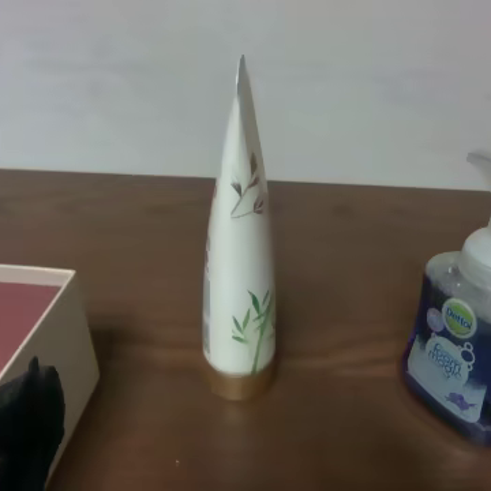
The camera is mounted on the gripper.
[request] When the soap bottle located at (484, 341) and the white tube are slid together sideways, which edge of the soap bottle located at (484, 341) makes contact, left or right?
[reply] left
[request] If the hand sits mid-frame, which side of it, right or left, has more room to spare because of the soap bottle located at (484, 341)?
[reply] left
